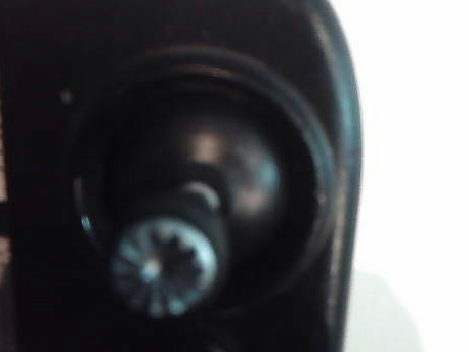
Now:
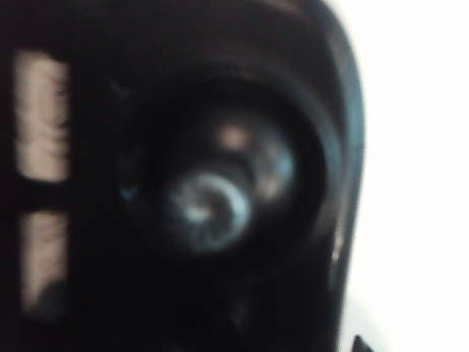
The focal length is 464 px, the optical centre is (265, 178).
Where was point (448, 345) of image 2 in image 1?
[457, 327]
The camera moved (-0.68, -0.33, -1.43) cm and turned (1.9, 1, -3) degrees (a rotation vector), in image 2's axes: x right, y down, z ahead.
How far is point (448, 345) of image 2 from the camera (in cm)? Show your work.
Same point in image 1: (457, 327)
Lens distortion: small
With the camera's turn undone = (457, 327) rotated by (-1.9, -1, 3) degrees = (441, 353)
Disparity in y = 353 - 345 = 8 px, too small to triangulate
Depth by eye ≈ 11.9 cm
